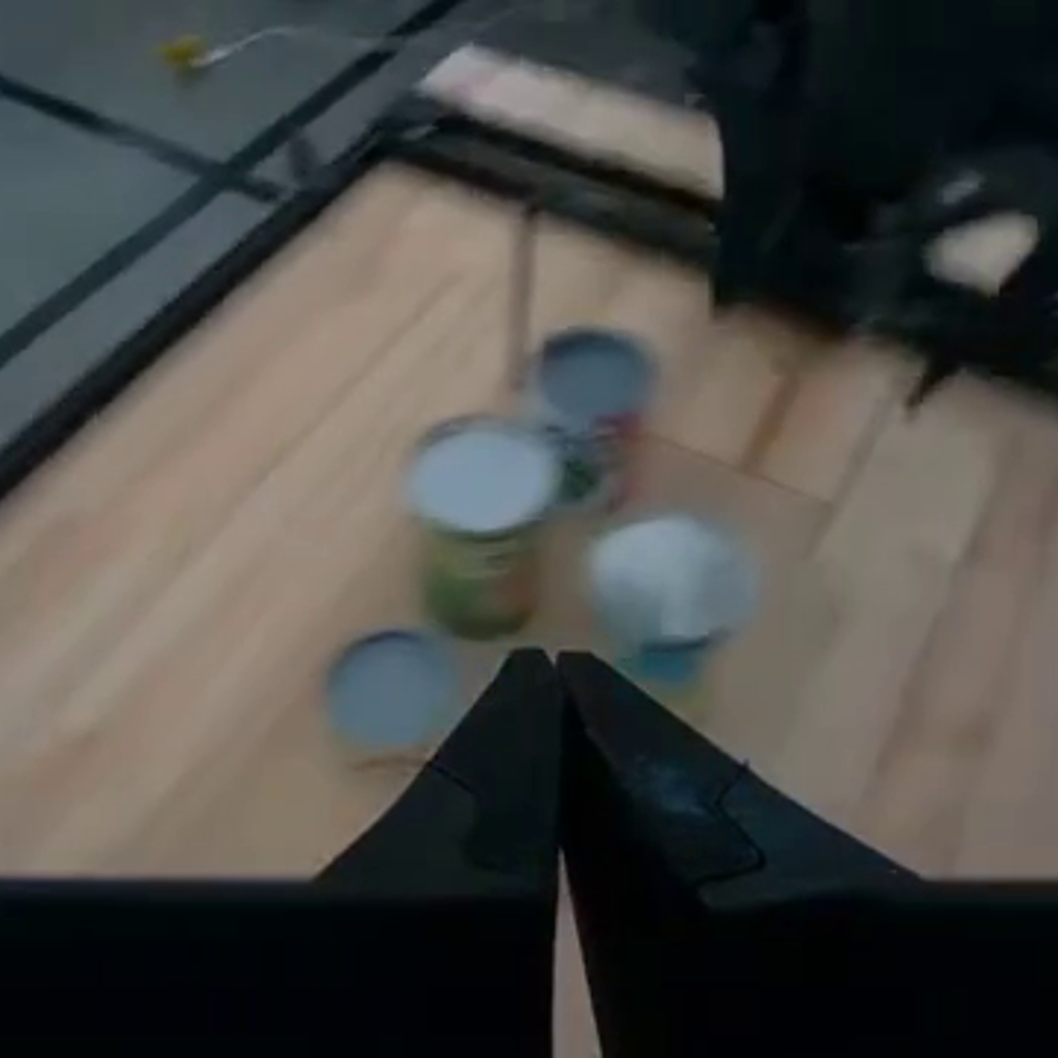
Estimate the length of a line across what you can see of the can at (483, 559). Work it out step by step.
Real span ~ 11.4 cm
Endpoints: (483, 418), (483, 636)
Apparent span = 636 - 418 = 218 px
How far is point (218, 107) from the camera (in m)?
2.484
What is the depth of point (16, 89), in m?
2.512
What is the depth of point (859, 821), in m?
0.486
